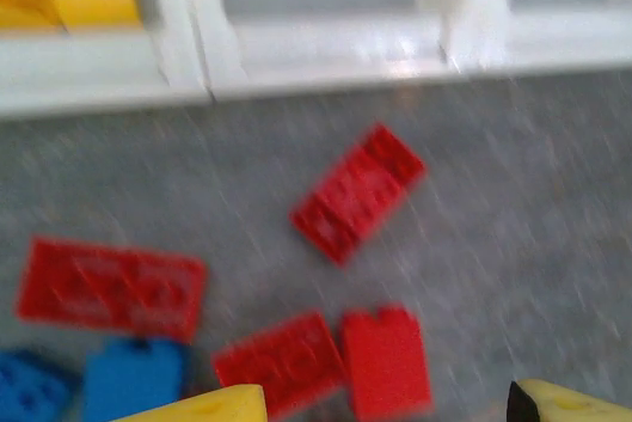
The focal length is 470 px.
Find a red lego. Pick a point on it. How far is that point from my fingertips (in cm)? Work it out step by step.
Where the fingertips would meet: at (382, 405), depth ≈ 9.4 cm
Red lego: at (141, 293), depth ≈ 18.7 cm
Ahead = object depth - fingertip depth = 18.7 - 9.4 = 9.3 cm
Right of the fingertips ≈ -9.5 cm
Down from the fingertips ≈ -1.0 cm
Distance = sqrt(ahead^2 + right^2 + down^2) = sqrt(9.3^2 + (-9.5)^2 + (-1.0)^2) = 13.3 cm
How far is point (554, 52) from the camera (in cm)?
22.9
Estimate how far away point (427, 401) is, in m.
0.193
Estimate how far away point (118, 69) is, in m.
0.183
